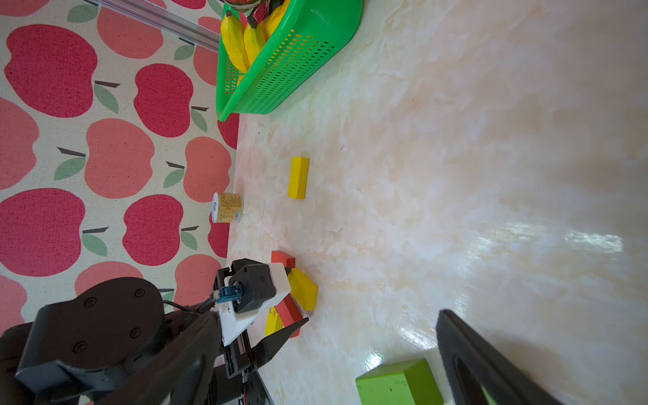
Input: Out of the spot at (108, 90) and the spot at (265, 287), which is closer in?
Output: The spot at (265, 287).
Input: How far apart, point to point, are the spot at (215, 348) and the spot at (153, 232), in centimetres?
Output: 71.6 centimetres.
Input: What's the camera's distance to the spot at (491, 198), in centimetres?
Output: 15.7 centimetres.
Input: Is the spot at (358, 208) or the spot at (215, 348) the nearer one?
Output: The spot at (215, 348).
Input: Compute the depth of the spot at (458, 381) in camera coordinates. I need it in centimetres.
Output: 8.2 centimetres.
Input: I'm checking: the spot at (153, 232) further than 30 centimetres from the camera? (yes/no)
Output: Yes.
